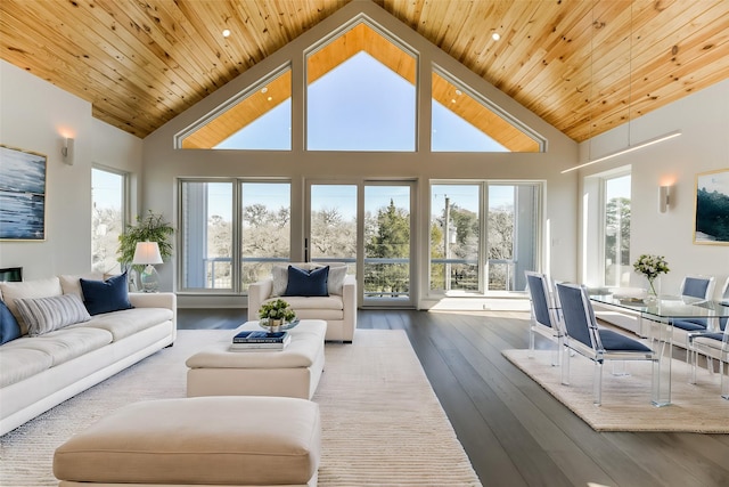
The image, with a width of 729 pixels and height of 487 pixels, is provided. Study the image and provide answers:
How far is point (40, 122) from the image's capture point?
14.4 ft

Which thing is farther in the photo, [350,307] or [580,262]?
[580,262]

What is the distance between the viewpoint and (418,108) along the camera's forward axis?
6793 mm

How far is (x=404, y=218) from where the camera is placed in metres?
7.02

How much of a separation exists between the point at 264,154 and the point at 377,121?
202cm

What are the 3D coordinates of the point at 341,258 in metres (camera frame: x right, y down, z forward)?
(-0.41, 0.26, 6.98)

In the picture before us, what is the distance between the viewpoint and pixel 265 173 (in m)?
6.78

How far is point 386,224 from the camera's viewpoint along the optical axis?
23.0 ft

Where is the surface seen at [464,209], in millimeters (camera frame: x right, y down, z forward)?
(1752, -601, 6953)

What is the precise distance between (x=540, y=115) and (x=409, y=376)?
5.35 metres

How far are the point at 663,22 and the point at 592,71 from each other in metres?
1.18

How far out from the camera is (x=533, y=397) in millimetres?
3115

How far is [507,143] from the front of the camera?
22.5 ft

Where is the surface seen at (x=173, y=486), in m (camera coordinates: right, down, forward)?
(-0.72, 0.92, 1.49)

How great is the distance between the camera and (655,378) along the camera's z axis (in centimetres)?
302

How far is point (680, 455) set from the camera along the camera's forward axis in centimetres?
229

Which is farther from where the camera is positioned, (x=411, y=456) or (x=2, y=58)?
(x=2, y=58)

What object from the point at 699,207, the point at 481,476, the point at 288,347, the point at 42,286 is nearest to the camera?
the point at 481,476

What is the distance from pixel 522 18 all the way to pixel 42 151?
5.92m

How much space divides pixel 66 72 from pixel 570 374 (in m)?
6.19

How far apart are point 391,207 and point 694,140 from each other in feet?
13.7

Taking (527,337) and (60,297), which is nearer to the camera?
(60,297)

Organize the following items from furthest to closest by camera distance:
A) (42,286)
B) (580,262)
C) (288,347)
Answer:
1. (580,262)
2. (42,286)
3. (288,347)
